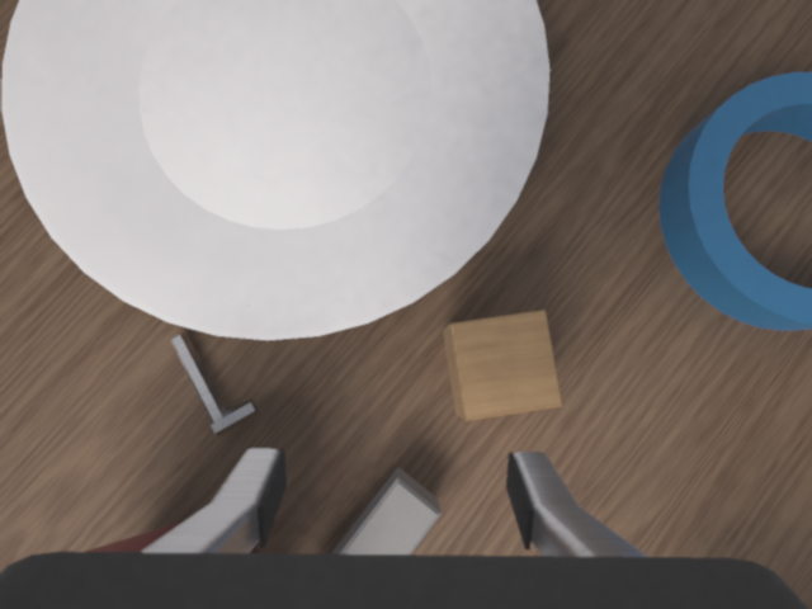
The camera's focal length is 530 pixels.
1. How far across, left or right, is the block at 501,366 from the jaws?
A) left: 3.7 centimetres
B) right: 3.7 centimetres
B)
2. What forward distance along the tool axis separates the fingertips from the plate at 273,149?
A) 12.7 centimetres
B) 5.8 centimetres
A)
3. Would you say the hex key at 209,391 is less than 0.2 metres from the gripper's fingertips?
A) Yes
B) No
A)
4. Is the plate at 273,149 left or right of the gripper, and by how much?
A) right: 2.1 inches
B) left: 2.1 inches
B)
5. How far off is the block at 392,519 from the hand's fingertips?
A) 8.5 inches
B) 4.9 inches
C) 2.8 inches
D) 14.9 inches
C)
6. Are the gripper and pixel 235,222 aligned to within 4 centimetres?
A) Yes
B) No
B)
